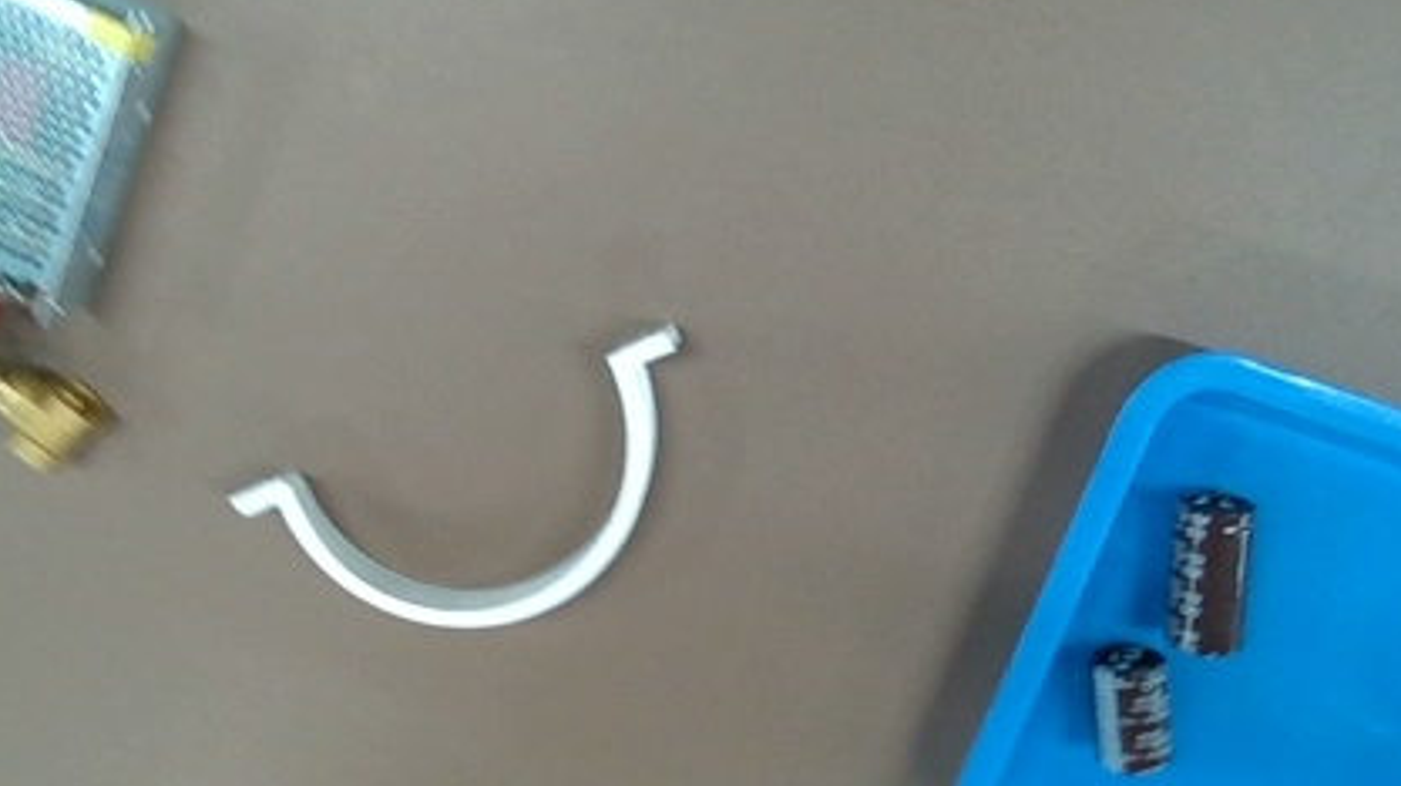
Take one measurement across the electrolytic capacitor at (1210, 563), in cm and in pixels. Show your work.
True size ≈ 6.5 cm
Edge pixels: (1202, 654), (1217, 494)
Apparent size = √((1217 − 1202)² + (654 − 494)²) = 161 px
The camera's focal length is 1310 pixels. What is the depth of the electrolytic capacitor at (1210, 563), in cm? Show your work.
Depth = focal length × true size ÷ apparent size = 1310 × 6.5 ÷ 161 = 52.9 cm
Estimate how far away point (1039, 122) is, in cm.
50.4
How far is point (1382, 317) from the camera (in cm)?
51.1
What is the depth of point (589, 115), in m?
0.518
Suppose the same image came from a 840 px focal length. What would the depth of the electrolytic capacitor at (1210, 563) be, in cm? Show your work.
Depth = focal length × true size ÷ apparent size = 840 × 6.5 ÷ 161 = 33.9 cm
